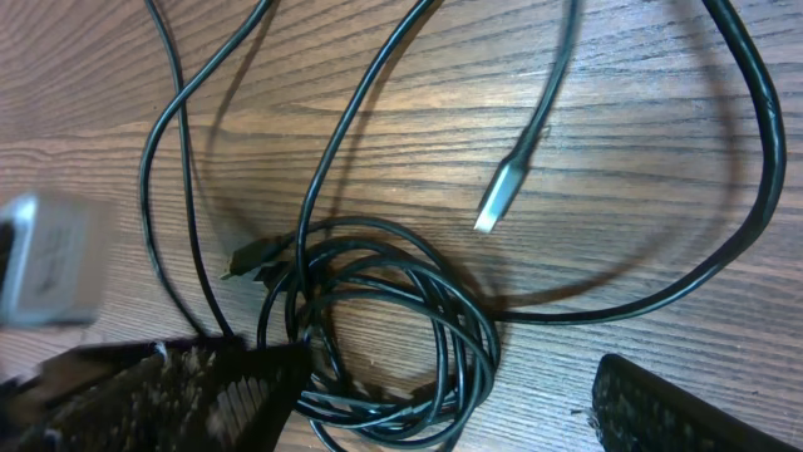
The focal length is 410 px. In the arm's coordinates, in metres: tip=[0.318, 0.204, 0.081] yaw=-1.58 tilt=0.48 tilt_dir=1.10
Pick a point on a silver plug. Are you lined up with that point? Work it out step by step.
Silver plug: at (502, 199)
Where the gripper would land: (487, 264)
Gap right in the picture ≈ 0.006 m
Gap up in the picture ≈ 0.029 m
Picture right, in the arm's axes = (cos(yaw), sin(yaw)) = (cos(-1.58), sin(-1.58)) = (-0.009, -1.000)
Picture up, in the arm's axes = (-sin(yaw), cos(yaw)) = (1.000, -0.009)
Move = gap right · picture right + gap up · picture up = 0.006 · (-0.009, -1.000) + 0.029 · (1.000, -0.009) = (0.029, -0.006) m
Target = tip + move = (0.318, 0.204) + (0.029, -0.006) = (0.347, 0.198) m
Distance to move = √(0.029² + (-0.006)²) = 0.030 m
Lined up (within 0.02 m)? 0.030 ≥ 0.02, so no
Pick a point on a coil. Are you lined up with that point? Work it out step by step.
Coil: at (378, 319)
Where the gripper would land: (487, 264)
Gap right in the picture ≈ -0.053 m
Gap up in the picture ≈ -0.037 m
Picture right, in the arm's axes = (cos(yaw), sin(yaw)) = (cos(-1.58), sin(-1.58)) = (-0.009, -1.000)
Picture up, in the arm's axes = (-sin(yaw), cos(yaw)) = (1.000, -0.009)
Move = gap right · picture right + gap up · picture up = -0.053 · (-0.009, -1.000) + (-0.037) · (1.000, -0.009) = (-0.037, 0.053) m
Target = tip + move = (0.318, 0.204) + (-0.037, 0.053) = (0.281, 0.257) m
Distance to move = √((-0.037)² + 0.053²) = 0.065 m
Lined up (within 0.02 m)? 0.065 ≥ 0.02, so no
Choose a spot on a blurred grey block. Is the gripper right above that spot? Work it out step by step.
Blurred grey block: at (44, 256)
Where the gripper would land: (487, 264)
Gap right in the picture ≈ -0.113 m
Gap up in the picture ≈ 0.017 m
Picture right, in the arm's axes = (cos(yaw), sin(yaw)) = (cos(-1.58), sin(-1.58)) = (-0.009, -1.000)
Picture up, in the arm's axes = (-sin(yaw), cos(yaw)) = (1.000, -0.009)
Move = gap right · picture right + gap up · picture up = -0.113 · (-0.009, -1.000) + 0.017 · (1.000, -0.009) = (0.018, 0.113) m
Target = tip + move = (0.318, 0.204) + (0.018, 0.113) = (0.336, 0.317) m
Distance to move = √(0.018² + 0.113²) = 0.114 m
Lined up (within 0.02 m)? 0.114 ≥ 0.02, so no
